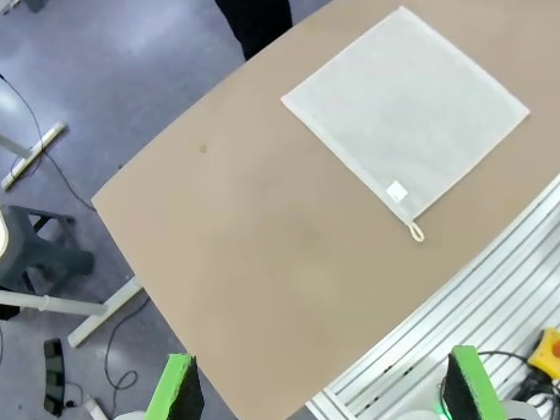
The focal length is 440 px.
Input: the depth at point (107, 91)? No need to be exact.
Output: ~7 feet
Input: Please tell me the depth of point (58, 157) as seen from the camera. No need to be exact.
Output: ~7 feet
Input: Give me the depth of point (96, 374). No need to be exact.
Output: ~6 feet
Input: Can you tell how far point (125, 41) is from the camera? No need to be exact.
Output: ~7 feet
